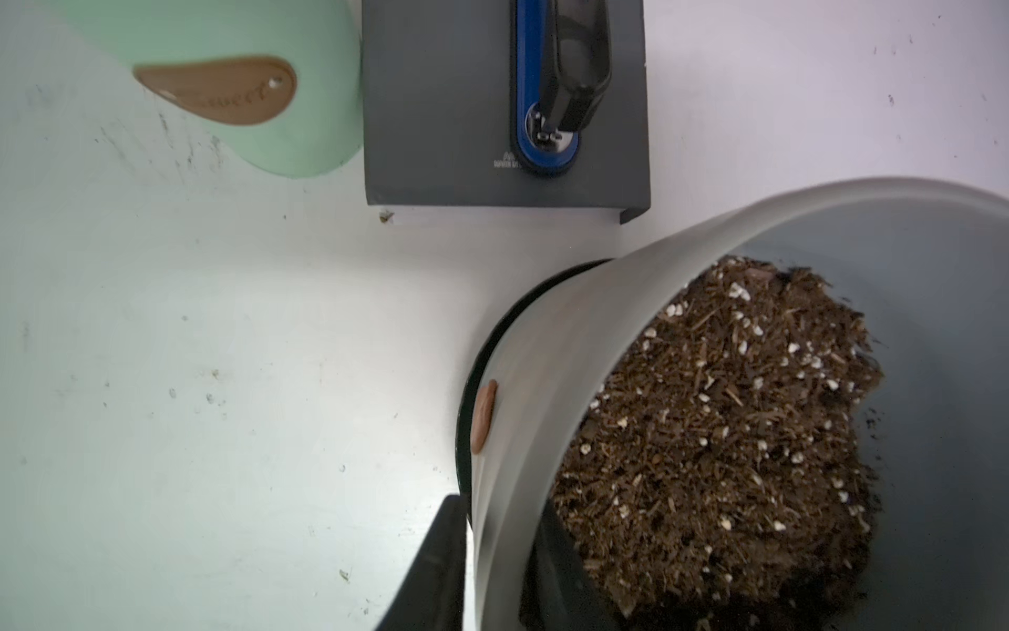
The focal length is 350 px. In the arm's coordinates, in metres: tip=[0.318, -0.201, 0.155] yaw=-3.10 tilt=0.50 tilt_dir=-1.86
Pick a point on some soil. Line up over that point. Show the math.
Soil: at (716, 502)
Spot straight below the gripper: (499, 511)
Offset right in the picture: about 0.097 m
Offset up in the picture: about -0.024 m, after correcting for the viewing angle (in raw pixels, the point is above the landing spot)
Picture right, in the arm's axes = (cos(yaw), sin(yaw)) = (cos(-3.10), sin(-3.10)) = (-0.999, -0.042)
Picture up, in the arm's axes = (-sin(yaw), cos(yaw)) = (0.042, -0.999)
Move = offset right * picture right + offset up * picture up = 0.097 * (-0.999, -0.042) + (-0.024) * (0.042, -0.999) = (-0.098, 0.020) m
New position = tip + move = (0.318, -0.201) + (-0.098, 0.020) = (0.220, -0.181) m
Length of the move = sqrt((-0.098)^2 + 0.020^2) = 0.100 m
Already lined up (within 0.02 m)? 0.100 >= 0.02, so no
